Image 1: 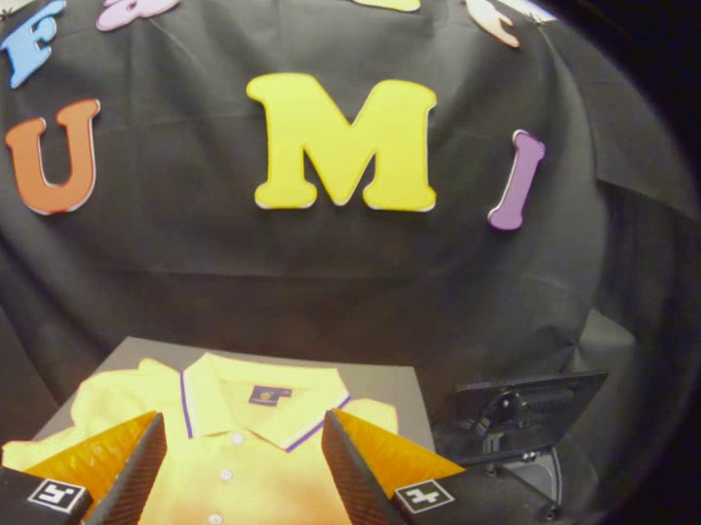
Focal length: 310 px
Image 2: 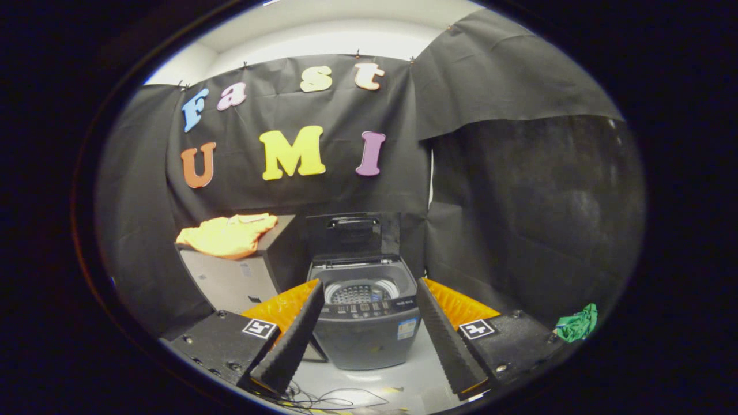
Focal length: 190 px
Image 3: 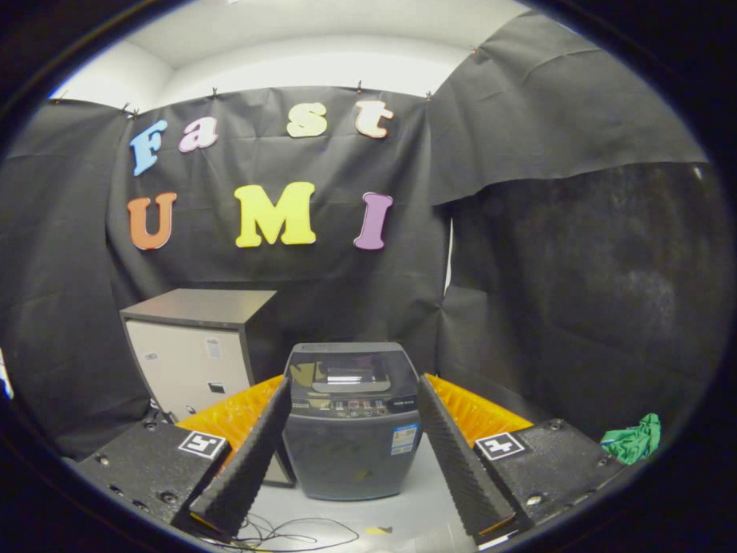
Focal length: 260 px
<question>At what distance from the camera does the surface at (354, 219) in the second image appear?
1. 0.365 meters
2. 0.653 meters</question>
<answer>2.</answer>
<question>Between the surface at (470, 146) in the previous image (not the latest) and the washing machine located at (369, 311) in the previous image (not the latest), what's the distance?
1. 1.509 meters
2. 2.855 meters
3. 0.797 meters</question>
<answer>3.</answer>
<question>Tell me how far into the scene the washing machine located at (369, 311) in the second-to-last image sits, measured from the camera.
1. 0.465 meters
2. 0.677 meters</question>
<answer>1.</answer>
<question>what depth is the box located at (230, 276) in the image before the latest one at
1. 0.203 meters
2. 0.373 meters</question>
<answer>2.</answer>
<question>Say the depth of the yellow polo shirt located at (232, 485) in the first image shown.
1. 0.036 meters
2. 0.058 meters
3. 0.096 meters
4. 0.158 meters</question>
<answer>4.</answer>
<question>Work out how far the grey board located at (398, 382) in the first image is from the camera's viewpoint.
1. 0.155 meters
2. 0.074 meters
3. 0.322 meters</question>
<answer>3.</answer>
